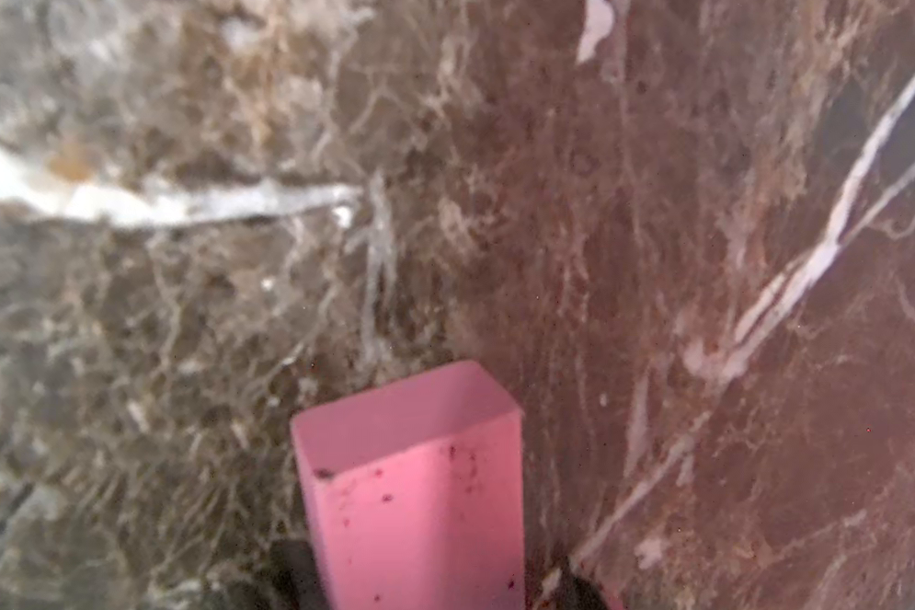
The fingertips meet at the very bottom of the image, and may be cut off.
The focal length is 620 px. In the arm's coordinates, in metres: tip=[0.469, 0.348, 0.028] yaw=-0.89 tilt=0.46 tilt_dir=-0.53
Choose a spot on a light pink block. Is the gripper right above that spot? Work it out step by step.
Light pink block: pixel (413, 549)
Spot straight below the gripper: (427, 608)
Offset right in the image ≈ -0.008 m
Offset up in the image ≈ 0.023 m
Image right, in the arm's axes = (cos(yaw), sin(yaw)) = (cos(-0.89), sin(-0.89)) = (0.629, -0.777)
Image up, in the arm's axes = (-sin(yaw), cos(yaw)) = (0.777, 0.629)
Move = offset right × image right + offset up × image up = -0.008 × (0.629, -0.777) + 0.023 × (0.777, 0.629) = (0.013, 0.021) m
Goal = tip + move = (0.469, 0.348) + (0.013, 0.021) = (0.482, 0.369) m
Length of the move = √(0.013² + 0.021²) = 0.025 m
Lined up (within 0.02 m)? 0.025 ≥ 0.02, so no
